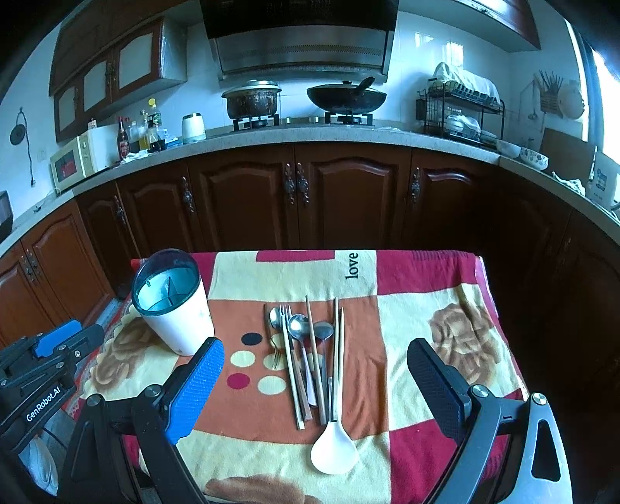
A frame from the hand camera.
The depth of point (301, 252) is 19 inches.
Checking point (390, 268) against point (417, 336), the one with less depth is point (417, 336).
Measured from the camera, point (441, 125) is 34 inches away.
